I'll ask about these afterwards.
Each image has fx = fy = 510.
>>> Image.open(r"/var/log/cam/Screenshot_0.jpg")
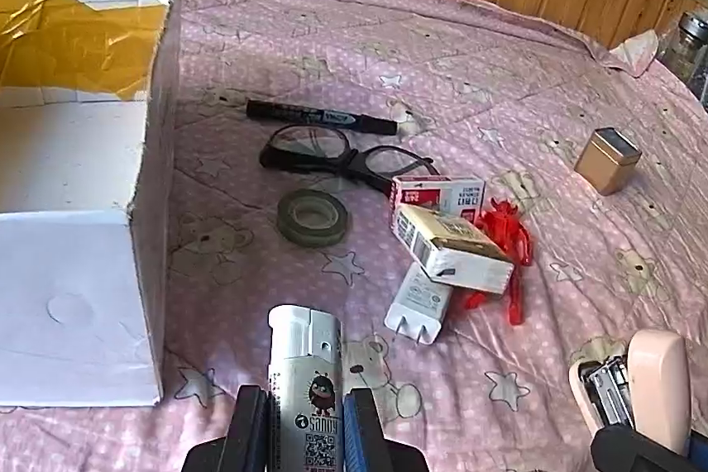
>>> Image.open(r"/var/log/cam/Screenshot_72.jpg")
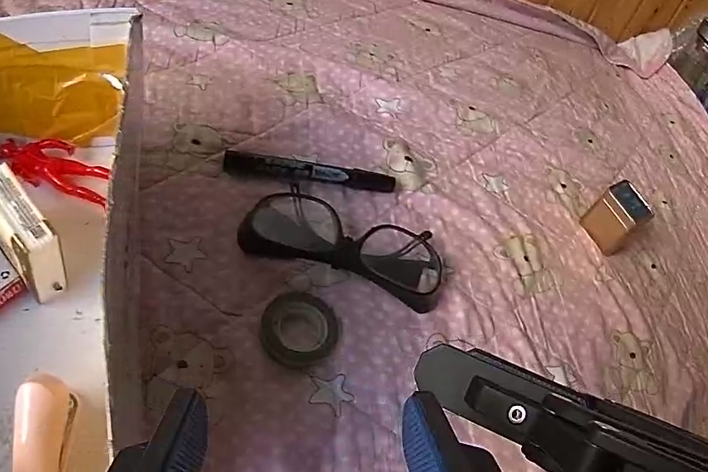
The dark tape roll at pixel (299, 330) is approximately 0.048 metres in width.
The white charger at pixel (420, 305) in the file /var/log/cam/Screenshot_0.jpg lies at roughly 0.282 metres from the camera.
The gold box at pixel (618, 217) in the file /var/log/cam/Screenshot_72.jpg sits 0.395 metres from the camera.
